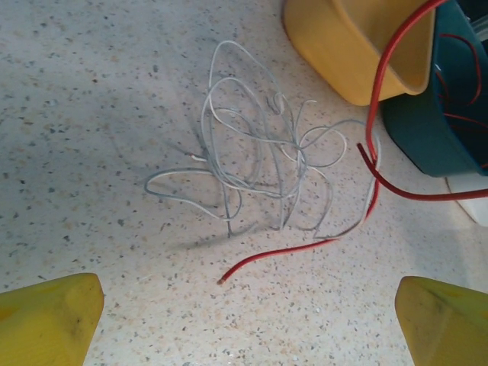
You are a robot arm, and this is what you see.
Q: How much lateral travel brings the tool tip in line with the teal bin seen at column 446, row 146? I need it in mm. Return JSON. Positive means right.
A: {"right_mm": 218}
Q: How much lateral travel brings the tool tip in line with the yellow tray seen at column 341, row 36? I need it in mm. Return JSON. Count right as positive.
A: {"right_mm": 76}
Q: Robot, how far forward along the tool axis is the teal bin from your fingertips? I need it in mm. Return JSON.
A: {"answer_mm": 244}
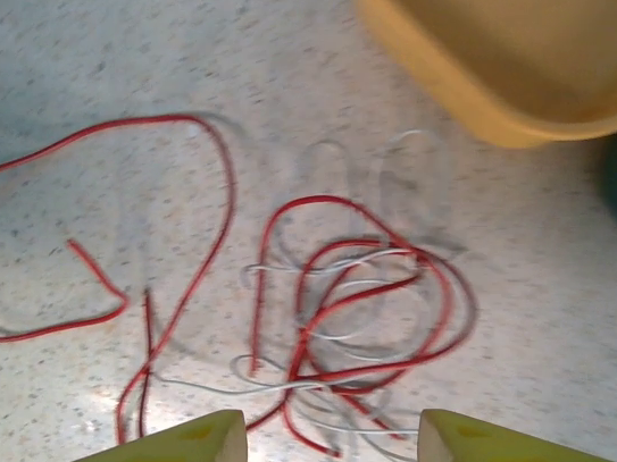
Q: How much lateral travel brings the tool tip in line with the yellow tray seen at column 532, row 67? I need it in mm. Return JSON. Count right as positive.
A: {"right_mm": 105}
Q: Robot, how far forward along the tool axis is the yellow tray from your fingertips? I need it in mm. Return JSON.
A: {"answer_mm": 184}
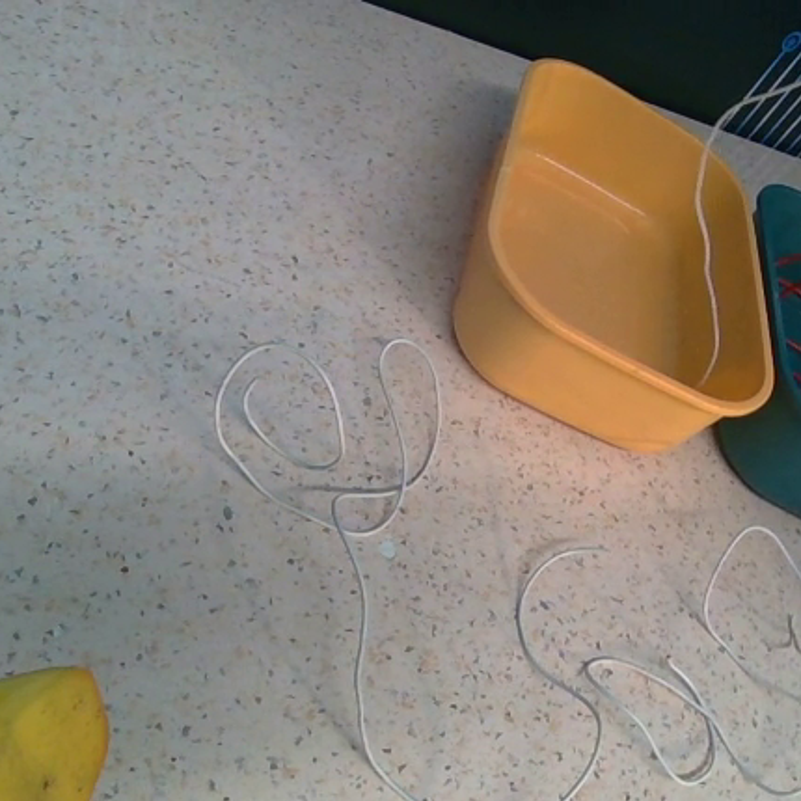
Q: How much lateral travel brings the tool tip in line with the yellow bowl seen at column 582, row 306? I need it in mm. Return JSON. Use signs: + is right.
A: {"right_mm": 69}
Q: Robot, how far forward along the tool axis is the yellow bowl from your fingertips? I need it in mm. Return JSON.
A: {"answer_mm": 352}
